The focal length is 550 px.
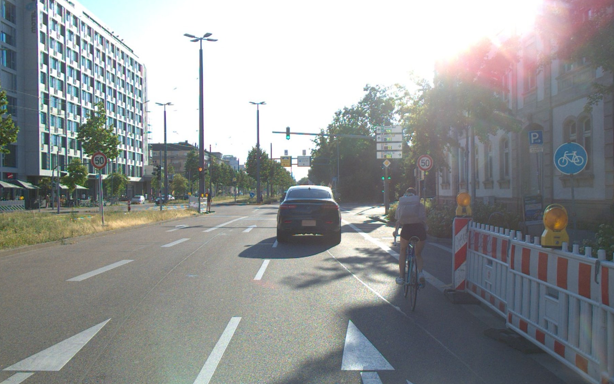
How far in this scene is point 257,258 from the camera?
13085 mm

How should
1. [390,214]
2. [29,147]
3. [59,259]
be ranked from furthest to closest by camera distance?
[29,147], [390,214], [59,259]

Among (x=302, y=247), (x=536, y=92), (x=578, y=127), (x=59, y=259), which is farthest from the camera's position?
(x=536, y=92)

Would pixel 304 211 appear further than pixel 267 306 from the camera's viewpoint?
Yes

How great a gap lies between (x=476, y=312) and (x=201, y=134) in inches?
1383

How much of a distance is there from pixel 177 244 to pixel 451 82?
11.2 m

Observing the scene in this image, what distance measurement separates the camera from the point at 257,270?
11.0 meters

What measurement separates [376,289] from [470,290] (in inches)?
57.9

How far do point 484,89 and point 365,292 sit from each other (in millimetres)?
11663

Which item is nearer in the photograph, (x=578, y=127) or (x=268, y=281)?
(x=268, y=281)

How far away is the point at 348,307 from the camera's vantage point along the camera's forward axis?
7374 millimetres

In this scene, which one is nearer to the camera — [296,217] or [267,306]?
[267,306]

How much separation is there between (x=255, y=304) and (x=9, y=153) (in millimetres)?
13861

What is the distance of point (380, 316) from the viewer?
23.2 ft

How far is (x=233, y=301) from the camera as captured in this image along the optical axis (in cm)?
778

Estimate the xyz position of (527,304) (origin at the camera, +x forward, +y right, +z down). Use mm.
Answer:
(5542, 2237, 1087)

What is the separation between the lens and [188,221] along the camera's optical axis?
28761 millimetres

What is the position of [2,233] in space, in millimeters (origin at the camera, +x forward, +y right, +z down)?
(15367, -8373, 1099)

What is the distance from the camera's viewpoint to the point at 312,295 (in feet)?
27.2

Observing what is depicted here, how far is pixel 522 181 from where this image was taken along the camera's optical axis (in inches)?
984

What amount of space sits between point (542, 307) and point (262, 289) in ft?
15.2

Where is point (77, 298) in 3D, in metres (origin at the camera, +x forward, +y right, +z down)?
(8.02, -3.31, 1.46)

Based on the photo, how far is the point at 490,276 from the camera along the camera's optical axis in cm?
719
